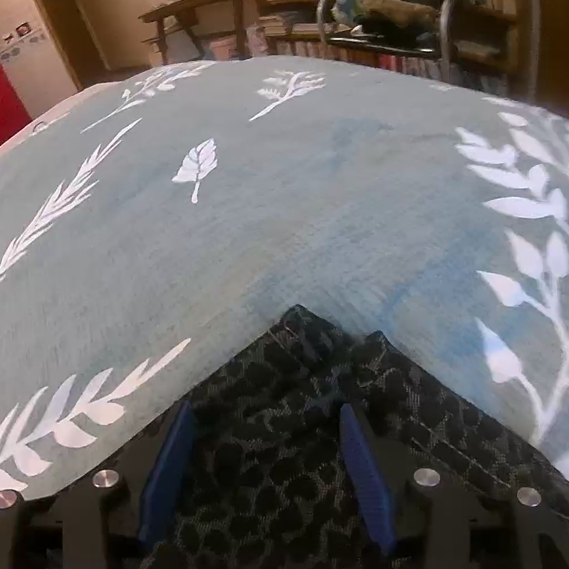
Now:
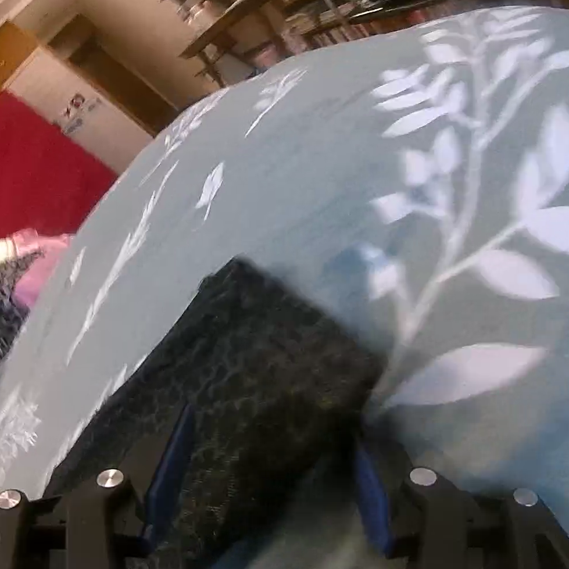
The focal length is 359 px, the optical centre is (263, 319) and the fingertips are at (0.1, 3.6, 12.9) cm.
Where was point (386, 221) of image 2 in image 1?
[502, 303]
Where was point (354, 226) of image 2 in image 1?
[469, 295]
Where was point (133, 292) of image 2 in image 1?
[66, 260]
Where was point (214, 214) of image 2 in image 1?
[210, 199]
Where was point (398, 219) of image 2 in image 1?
[513, 305]
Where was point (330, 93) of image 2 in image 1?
[383, 120]
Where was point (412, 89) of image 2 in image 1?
[507, 168]
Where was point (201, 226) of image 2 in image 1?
[187, 206]
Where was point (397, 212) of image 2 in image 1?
[512, 297]
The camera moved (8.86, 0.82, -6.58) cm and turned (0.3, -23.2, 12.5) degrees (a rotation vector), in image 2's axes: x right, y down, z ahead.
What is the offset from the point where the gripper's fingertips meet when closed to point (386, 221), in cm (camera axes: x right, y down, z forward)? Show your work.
Match in image 1: (502, 303)
Lens distortion: too large to triangulate
Depth ~ 13.9 cm
Right of the camera ~ 5.1 cm
Down from the camera ~ -4.1 cm
Offset = (right, down, depth) - fingertips = (5.1, -4.1, 13.9) - (0.1, 3.6, 12.9) = (5.0, -7.7, 1.0) cm
Between the fingers? no
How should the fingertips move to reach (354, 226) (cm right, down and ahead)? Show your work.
Match in image 1: (469, 295)
Lens distortion: too large to triangulate
Depth ~ 15.3 cm
Right of the camera ~ 4.1 cm
Down from the camera ~ -4.1 cm
Offset = (right, down, depth) - fingertips = (4.1, -4.1, 15.3) - (0.1, 3.6, 12.9) = (4.0, -7.7, 2.4) cm
Between the fingers? no
